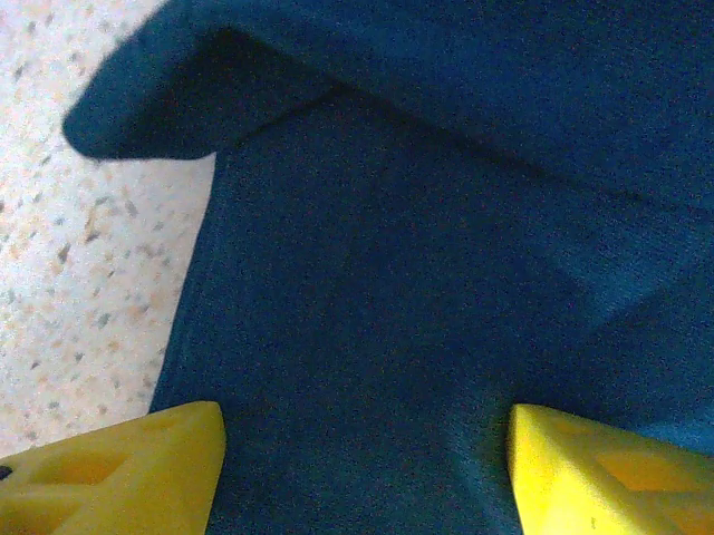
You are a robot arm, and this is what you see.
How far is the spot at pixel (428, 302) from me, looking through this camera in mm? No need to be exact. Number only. 88
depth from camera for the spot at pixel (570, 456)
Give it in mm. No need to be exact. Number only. 68
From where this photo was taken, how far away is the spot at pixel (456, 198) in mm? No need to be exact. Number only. 84
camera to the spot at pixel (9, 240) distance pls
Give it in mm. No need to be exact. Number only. 101
